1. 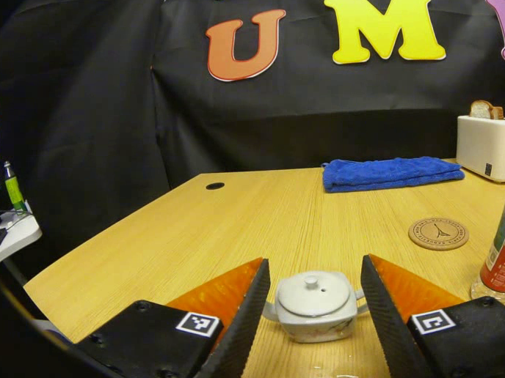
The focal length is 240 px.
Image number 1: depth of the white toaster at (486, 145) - 11.8 inches
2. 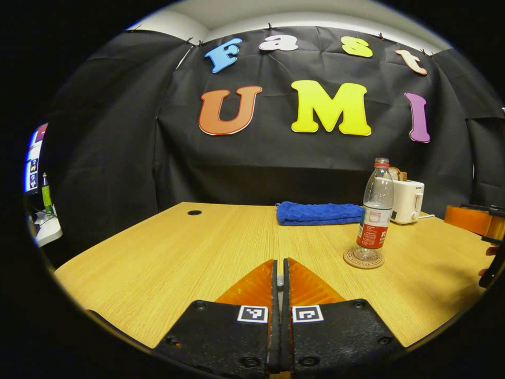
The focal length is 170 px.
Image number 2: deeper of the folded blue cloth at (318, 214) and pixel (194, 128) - pixel (194, 128)
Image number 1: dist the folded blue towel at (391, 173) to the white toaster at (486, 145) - 9.6 inches
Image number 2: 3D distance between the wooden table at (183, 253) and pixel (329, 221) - 16.1 inches
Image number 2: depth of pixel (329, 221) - 18.1 inches
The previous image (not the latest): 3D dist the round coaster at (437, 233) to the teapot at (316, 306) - 9.2 inches
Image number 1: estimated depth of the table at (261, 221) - 16.3 inches
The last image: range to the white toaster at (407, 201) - 13.6 inches
